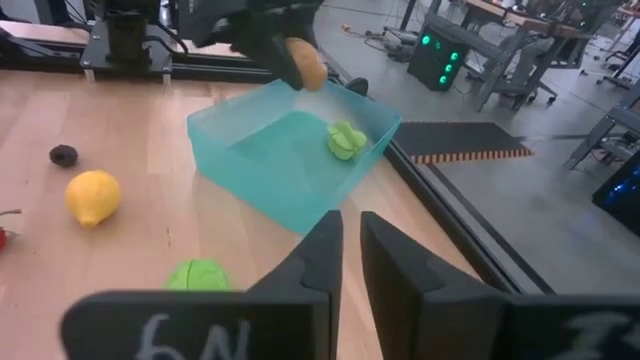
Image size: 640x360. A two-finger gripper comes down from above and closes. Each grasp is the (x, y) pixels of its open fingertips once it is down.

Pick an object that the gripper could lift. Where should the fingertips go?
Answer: [[56, 218], [134, 200]]

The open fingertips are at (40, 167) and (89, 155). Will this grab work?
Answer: Yes

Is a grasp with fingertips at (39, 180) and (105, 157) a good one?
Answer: No

